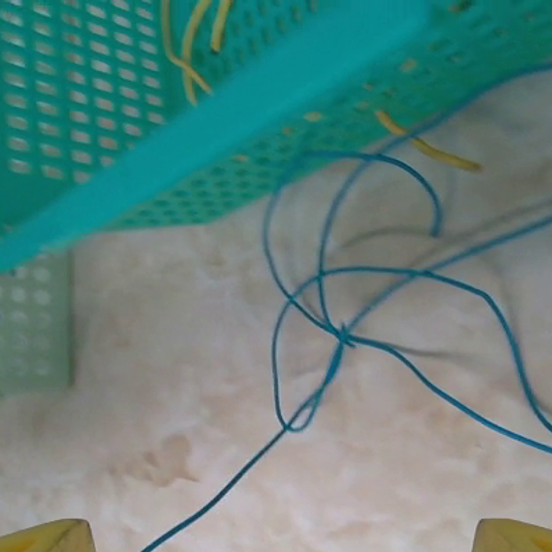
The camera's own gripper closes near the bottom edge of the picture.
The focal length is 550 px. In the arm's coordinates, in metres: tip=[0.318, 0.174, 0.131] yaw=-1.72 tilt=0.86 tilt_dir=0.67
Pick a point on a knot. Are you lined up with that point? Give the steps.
Knot: at (344, 338)
Spot straight below the gripper: (511, 468)
Error right in the image ≈ -0.065 m
Error up in the image ≈ 0.049 m
Image right, in the arm's axes = (cos(yaw), sin(yaw)) = (cos(-1.72), sin(-1.72)) = (-0.149, -0.989)
Image up, in the arm's axes = (-sin(yaw), cos(yaw)) = (0.989, -0.149)
Move = error right · image right + error up · image up = -0.065 · (-0.149, -0.989) + 0.049 · (0.989, -0.149) = (0.058, 0.057) m
New position = tip + move = (0.318, 0.174) + (0.058, 0.057) = (0.376, 0.231) m
Length of the move = √(0.058² + 0.057²) = 0.081 m
Lined up (within 0.02 m)? 0.081 ≥ 0.02, so no
